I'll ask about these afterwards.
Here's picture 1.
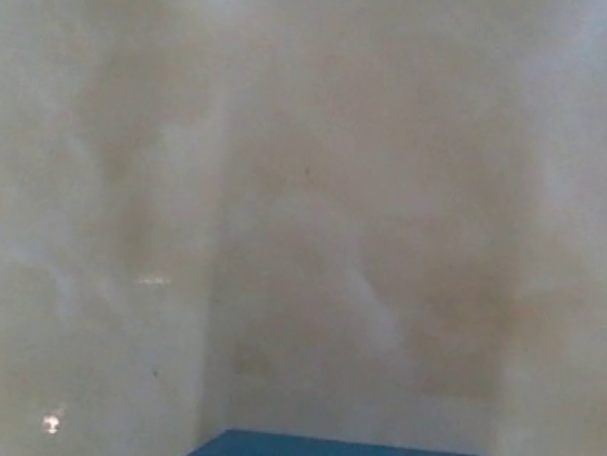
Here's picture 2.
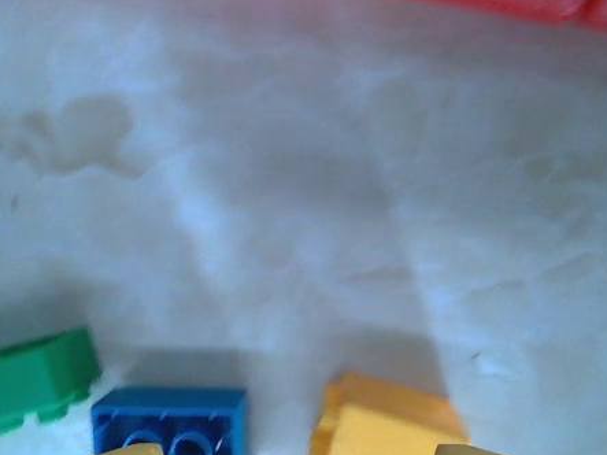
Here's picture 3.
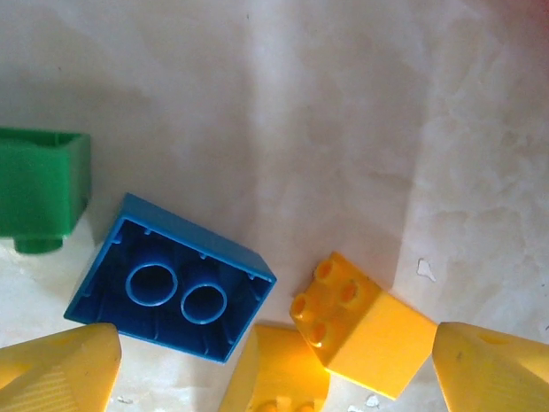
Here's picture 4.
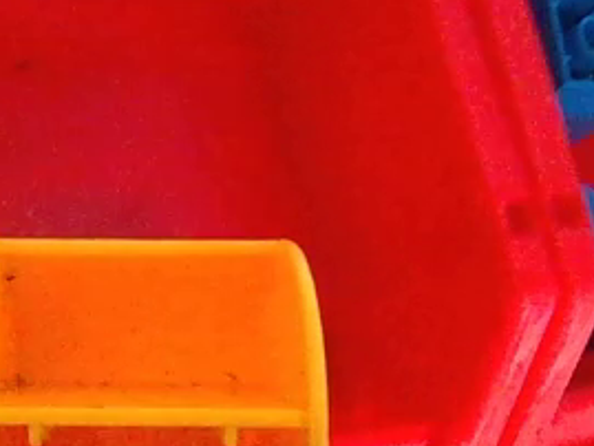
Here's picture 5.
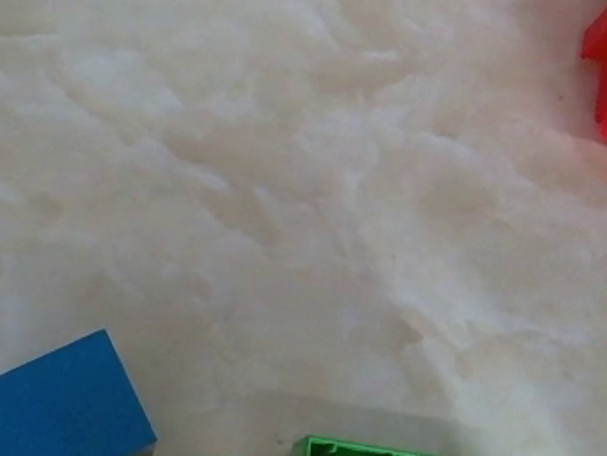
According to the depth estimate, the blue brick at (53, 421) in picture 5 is 16.3 cm from the camera.
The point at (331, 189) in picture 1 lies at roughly 10.5 cm from the camera.
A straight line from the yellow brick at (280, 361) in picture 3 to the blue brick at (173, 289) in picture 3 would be 5.2 cm long.
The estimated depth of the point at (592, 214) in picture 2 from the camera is 17.6 cm.
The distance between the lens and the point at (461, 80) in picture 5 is 27.4 cm.
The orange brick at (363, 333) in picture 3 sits 11.0 cm from the camera.
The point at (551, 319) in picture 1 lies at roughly 9.8 cm from the camera.
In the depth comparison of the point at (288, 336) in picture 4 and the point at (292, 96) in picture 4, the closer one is the point at (288, 336) in picture 4.
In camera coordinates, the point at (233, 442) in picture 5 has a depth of 20.1 cm.
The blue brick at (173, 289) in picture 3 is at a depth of 10.0 cm.
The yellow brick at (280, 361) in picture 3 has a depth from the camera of 12.6 cm.
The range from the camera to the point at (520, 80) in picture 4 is 19.1 cm.
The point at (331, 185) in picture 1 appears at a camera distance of 10.5 cm.
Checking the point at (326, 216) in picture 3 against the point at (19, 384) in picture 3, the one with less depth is the point at (19, 384) in picture 3.
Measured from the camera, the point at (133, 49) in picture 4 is 24.9 cm away.
